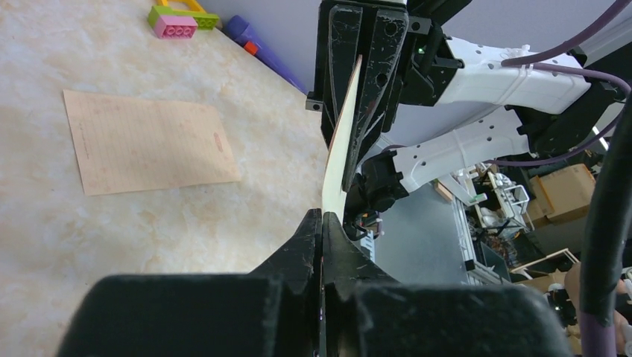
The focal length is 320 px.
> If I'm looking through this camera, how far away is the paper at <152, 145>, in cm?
43.3
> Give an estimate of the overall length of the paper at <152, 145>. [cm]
20.4
